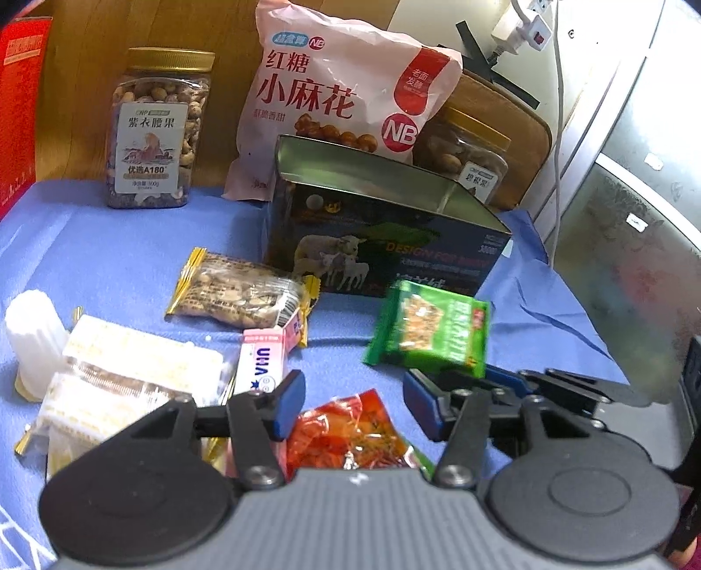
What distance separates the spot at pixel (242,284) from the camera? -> 201 mm
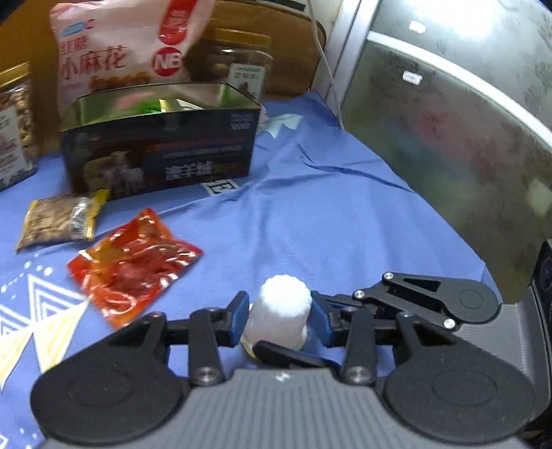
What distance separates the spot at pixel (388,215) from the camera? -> 307 mm
